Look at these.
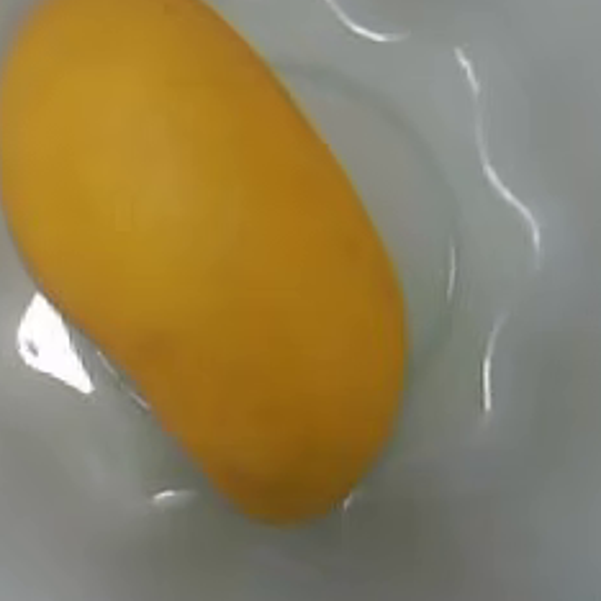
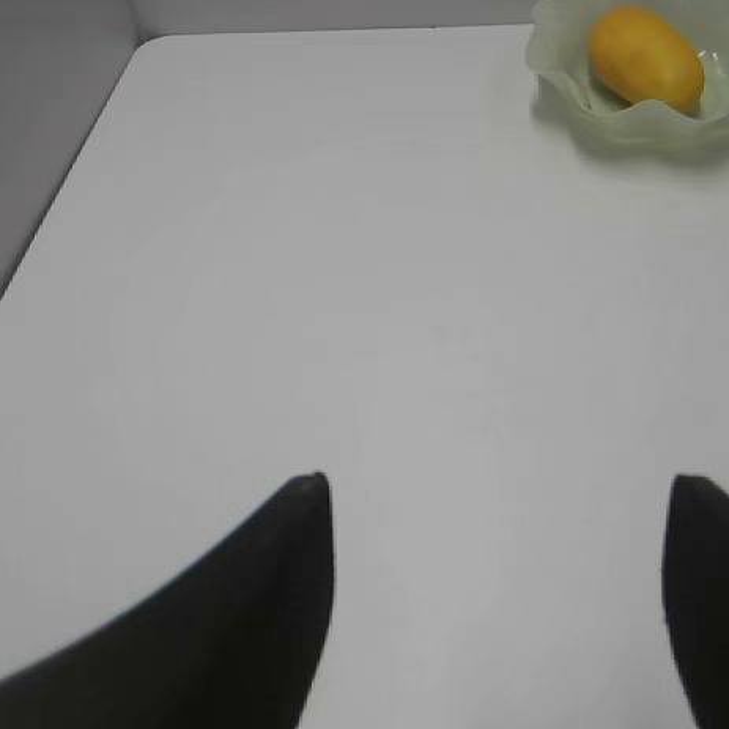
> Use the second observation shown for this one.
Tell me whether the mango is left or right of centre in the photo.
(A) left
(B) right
B
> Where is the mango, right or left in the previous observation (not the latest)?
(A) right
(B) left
B
